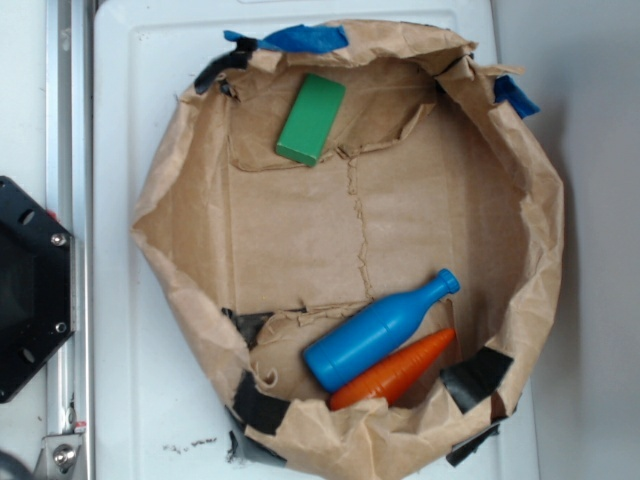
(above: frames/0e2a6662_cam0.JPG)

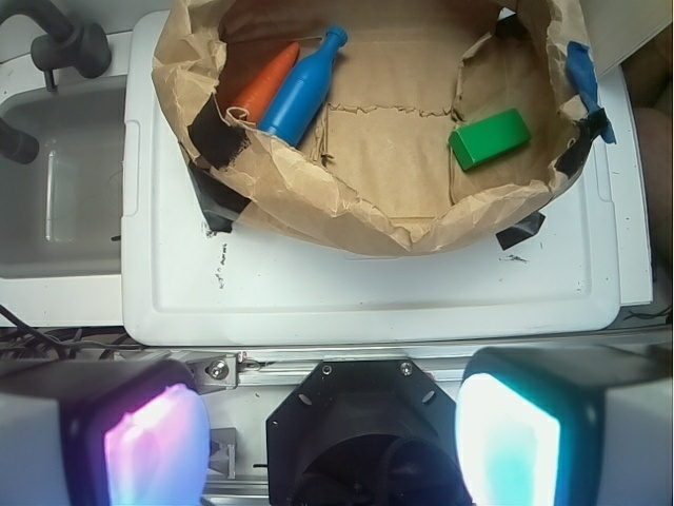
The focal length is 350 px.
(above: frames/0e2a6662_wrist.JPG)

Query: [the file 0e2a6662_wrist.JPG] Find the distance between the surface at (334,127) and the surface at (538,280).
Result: 208 millimeters
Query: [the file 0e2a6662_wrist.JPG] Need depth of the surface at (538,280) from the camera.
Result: 274 millimeters
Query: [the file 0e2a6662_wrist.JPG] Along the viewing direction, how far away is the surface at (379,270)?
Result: 275 millimeters
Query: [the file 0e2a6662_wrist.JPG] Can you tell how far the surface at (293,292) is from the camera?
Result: 275 millimeters
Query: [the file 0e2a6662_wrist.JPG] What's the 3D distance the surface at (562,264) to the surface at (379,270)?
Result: 152 millimeters
